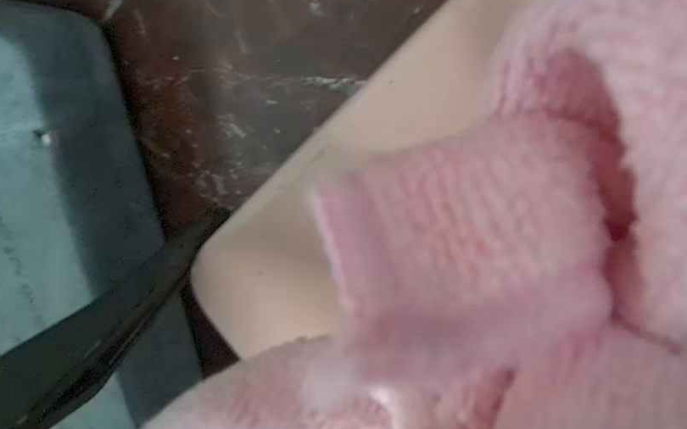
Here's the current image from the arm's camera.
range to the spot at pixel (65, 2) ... 8 inches
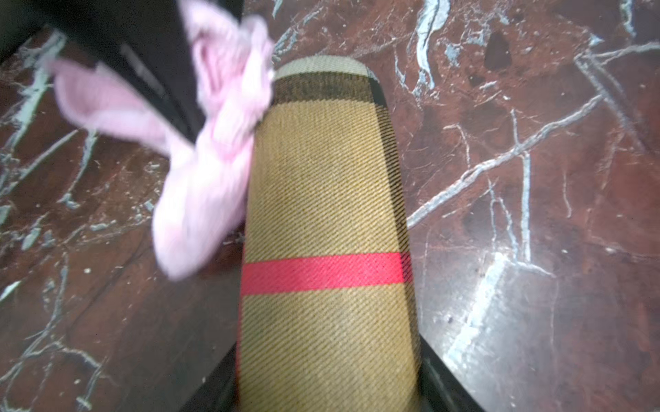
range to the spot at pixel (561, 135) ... 5 inches
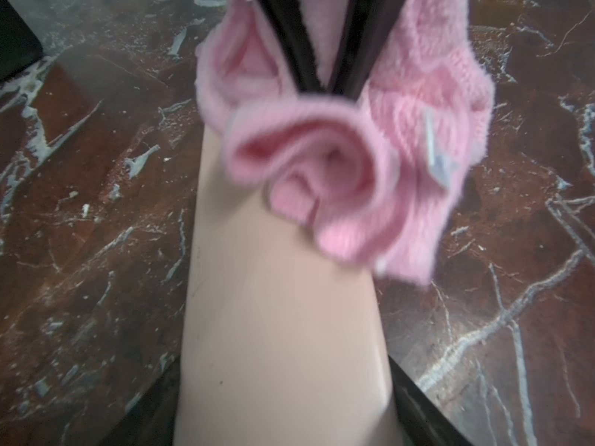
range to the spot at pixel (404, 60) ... 3 inches
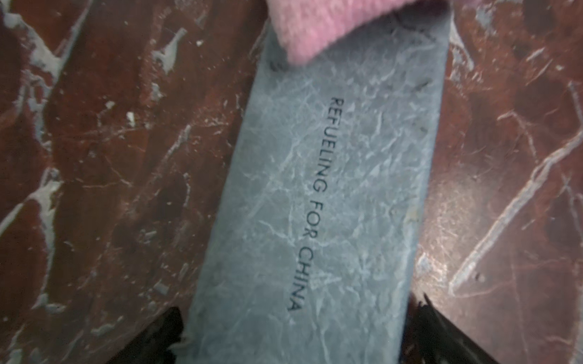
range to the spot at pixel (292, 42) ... 3 inches
